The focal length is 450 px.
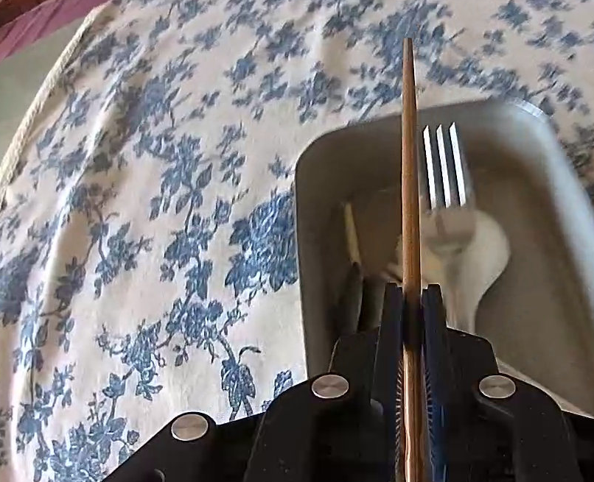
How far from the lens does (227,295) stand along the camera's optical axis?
255 mm

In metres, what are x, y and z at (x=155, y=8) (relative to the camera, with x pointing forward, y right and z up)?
(0.501, -0.194, 0.279)

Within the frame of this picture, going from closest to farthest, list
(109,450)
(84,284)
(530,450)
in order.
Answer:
(530,450)
(109,450)
(84,284)

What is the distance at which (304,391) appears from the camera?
3.38 inches

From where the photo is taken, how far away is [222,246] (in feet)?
0.89

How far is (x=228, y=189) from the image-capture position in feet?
0.97

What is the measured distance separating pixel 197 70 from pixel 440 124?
25.6 centimetres

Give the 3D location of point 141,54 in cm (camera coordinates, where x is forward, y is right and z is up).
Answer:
(44.1, -17.7, 19.0)

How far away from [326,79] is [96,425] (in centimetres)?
28.4

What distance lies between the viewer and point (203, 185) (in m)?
0.30

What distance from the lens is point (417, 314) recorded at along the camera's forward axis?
11.2 cm

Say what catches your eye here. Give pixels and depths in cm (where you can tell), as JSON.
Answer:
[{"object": "brown chopstick", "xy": [410, 157]}, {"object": "white spoon", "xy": [488, 252], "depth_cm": 19.6}, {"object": "fork", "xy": [447, 186], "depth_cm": 19.7}, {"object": "grey bin", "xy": [591, 230], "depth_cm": 15.2}]

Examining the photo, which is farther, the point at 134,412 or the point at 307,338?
the point at 134,412

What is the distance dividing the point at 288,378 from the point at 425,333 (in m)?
0.13

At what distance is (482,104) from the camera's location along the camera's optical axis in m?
0.20

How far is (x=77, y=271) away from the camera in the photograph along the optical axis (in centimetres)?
30.3

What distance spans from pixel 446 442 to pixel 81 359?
10.16 inches

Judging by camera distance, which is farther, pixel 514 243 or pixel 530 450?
pixel 514 243
